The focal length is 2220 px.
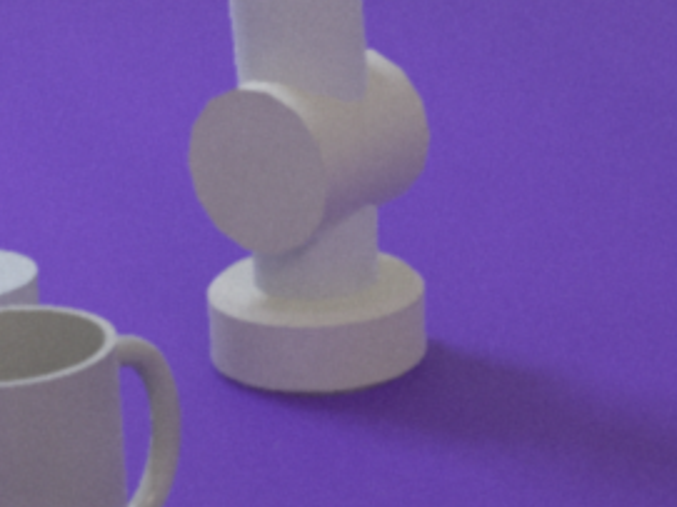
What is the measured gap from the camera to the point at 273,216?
86.0 centimetres

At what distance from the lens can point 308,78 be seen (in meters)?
0.85

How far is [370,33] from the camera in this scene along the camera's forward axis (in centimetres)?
145.2

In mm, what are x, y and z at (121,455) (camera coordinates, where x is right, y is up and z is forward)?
(-65, -61, 671)

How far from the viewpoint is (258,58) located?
85.6 cm

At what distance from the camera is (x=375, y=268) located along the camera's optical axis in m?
0.90

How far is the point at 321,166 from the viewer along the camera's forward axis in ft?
2.75

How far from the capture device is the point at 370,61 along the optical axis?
892 mm

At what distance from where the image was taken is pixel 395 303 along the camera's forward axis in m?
0.88

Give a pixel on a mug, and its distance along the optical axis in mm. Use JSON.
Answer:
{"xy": [21, 470], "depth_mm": 642}
